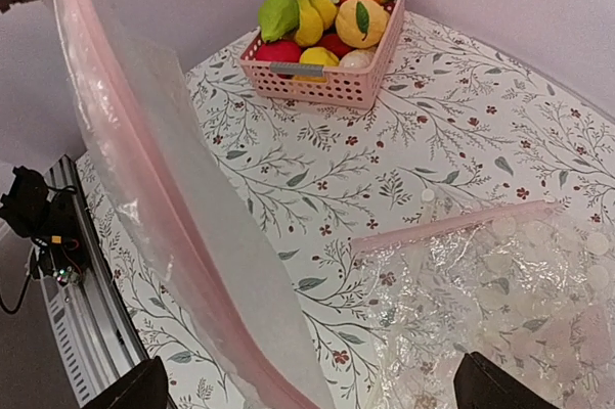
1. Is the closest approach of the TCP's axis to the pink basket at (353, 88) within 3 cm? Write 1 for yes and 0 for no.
0
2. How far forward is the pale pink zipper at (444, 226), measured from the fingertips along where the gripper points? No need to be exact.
about 26 cm
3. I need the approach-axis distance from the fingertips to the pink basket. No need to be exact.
about 42 cm
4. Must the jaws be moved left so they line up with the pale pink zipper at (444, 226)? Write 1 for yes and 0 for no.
0
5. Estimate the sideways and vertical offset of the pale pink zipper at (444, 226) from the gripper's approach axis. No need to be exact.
15 cm right, 9 cm down
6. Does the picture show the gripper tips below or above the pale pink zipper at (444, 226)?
below
